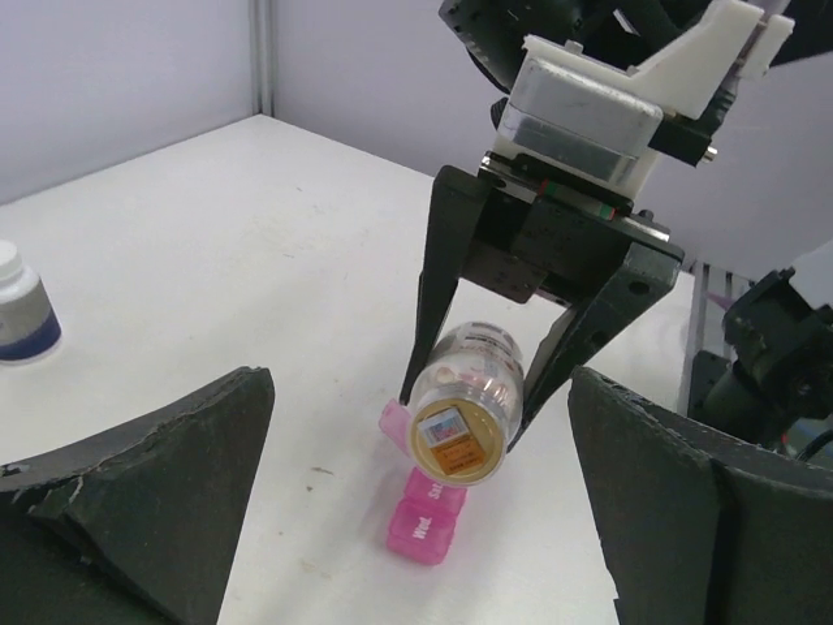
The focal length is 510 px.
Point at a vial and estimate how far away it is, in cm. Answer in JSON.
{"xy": [466, 396], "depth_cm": 19.5}
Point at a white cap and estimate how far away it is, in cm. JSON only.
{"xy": [9, 257], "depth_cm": 35.2}
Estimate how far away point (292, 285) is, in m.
0.511
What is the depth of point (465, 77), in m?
0.690
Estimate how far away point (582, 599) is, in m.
0.321
